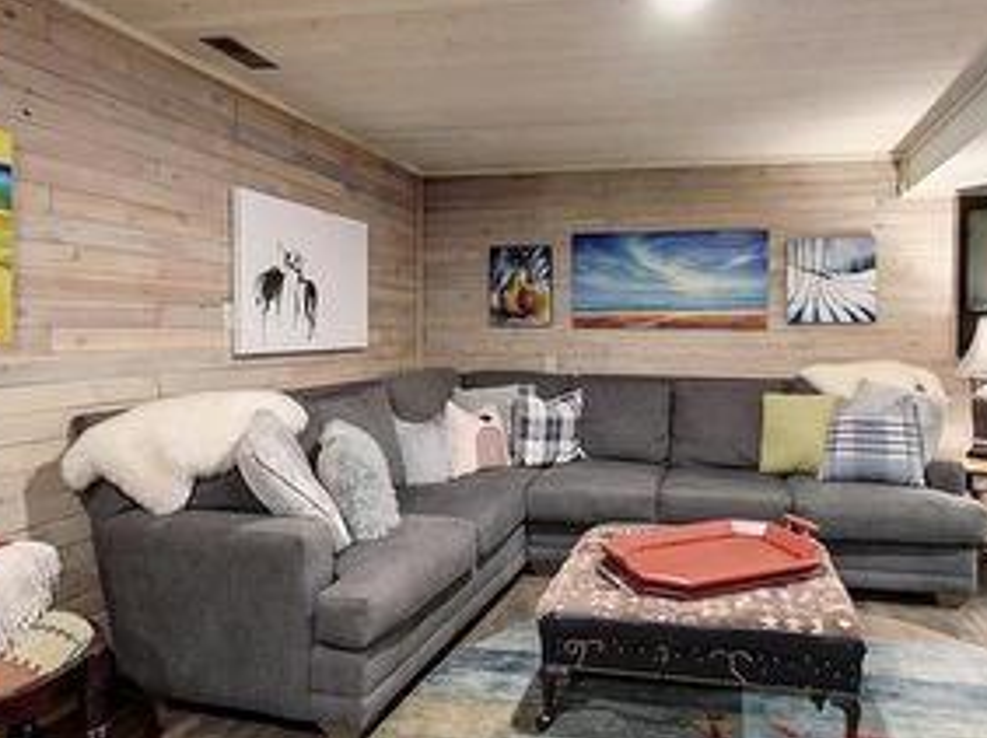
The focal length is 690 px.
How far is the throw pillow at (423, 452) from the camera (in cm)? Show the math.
Endpoints: (423, 421), (423, 486)
True size ≈ 32.1 cm
Size in the image = 486 − 421 = 65 px
Distance from the camera = focal length × true size ÷ size in the image = 690 × 32.1 ÷ 65 = 340.8 cm
